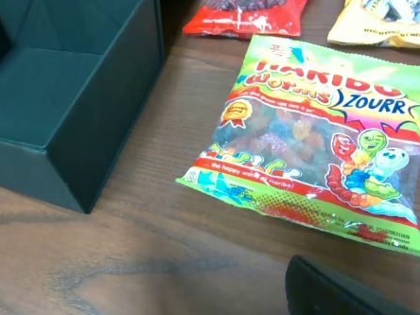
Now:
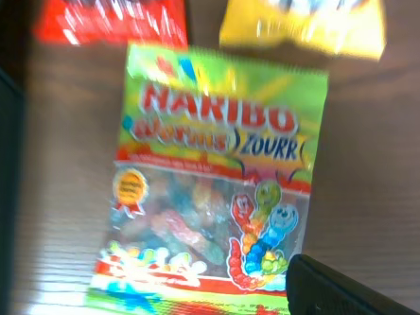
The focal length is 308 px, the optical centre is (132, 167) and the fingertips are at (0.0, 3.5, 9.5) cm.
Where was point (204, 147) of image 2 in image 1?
[308, 96]
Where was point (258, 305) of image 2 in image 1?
[361, 223]
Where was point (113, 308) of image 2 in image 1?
[201, 190]
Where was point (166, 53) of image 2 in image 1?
[282, 42]
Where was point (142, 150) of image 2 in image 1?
[252, 89]
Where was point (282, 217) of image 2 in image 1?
[389, 158]
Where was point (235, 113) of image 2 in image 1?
[339, 80]
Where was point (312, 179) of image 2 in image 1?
out of view
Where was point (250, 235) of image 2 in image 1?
[351, 164]
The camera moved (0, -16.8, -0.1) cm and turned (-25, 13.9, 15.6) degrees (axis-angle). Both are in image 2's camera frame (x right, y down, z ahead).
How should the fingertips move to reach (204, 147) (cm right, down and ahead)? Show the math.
In image 1: (308, 96)
Lens distortion: small
Without the rotation = (308, 96) rotated by (25, -13.9, -15.6) degrees = (202, -100)
Shift in y = -100 - 147 = -247 px
Pixels from centre = -100 - 167 = -267 px
Depth = (focal length × move down - pixels from centre × move ahead) / shift = (308 × (-16.8) - (-267) × (-0.1)) / (-247) = (-5174.4 - 26.7) / (-247) = -5201.1 / (-247) = 21.1 cm
Right of the camera = (x - centre x) × depth / focal length = (204 - 132) × 21.1 / 308 = 4.9 cm
Down from the camera = (y - centre y) × depth / focal length = (147 - 167) × 21.1 / 308 = -1.4 cm
From the fingertips = (right, down, depth) - fingertips = (4.9, -1.4, 21.1) - (0.0, 3.5, 9.5) = (4.9, -4.9, 11.6) cm
Between the fingers? no
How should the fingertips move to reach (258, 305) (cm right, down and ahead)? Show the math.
In image 1: (361, 223)
Lens distortion: small
Without the rotation = (361, 223) rotated by (25, -13.9, -15.6) degrees = (258, 39)
Shift in y = 39 - 305 = -266 px
Pixels from centre = 39 - 167 = -128 px
Depth = (focal length × move down - pixels from centre × move ahead) / shift = (308 × (-16.8) - (-128) × (-0.1)) / (-266) = (-5174.4 - 12.8) / (-266) = -5187.2 / (-266) = 19.5 cm
Right of the camera = (x - centre x) × depth / focal length = (258 - 132) × 19.5 / 308 = 8.0 cm
Down from the camera = (y - centre y) × depth / focal length = (305 - 167) × 19.5 / 308 = 8.7 cm
From the fingertips = (right, down, depth) - fingertips = (8.0, 8.7, 19.5) - (0.0, 3.5, 9.5) = (8.0, 5.2, 10.0) cm
Between the fingers? no
